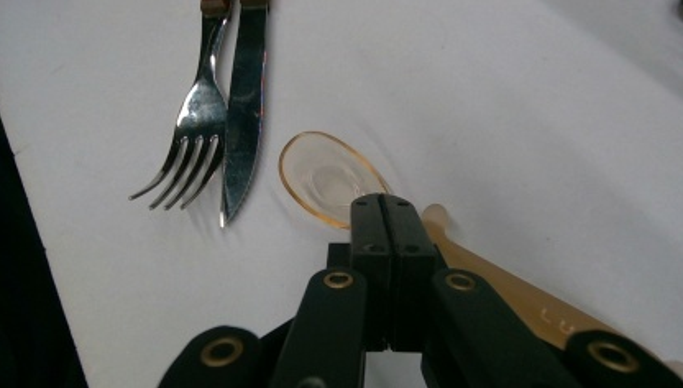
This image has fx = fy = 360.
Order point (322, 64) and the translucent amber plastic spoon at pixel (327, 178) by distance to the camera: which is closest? the translucent amber plastic spoon at pixel (327, 178)
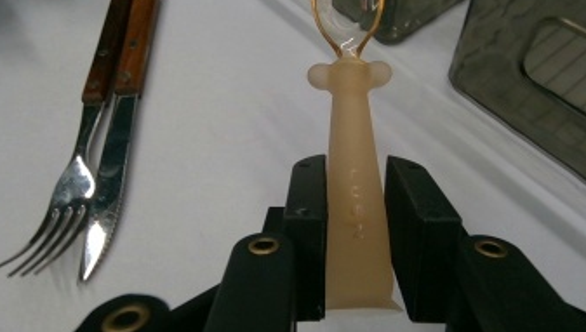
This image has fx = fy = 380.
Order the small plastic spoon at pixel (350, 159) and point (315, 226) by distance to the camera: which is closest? point (315, 226)
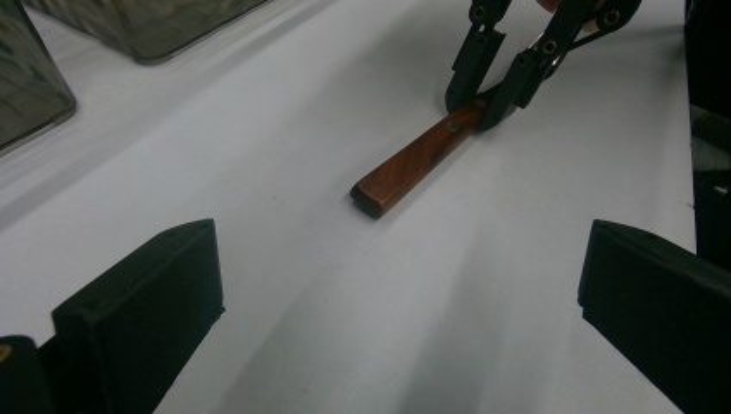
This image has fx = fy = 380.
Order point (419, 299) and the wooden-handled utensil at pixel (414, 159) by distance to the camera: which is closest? point (419, 299)
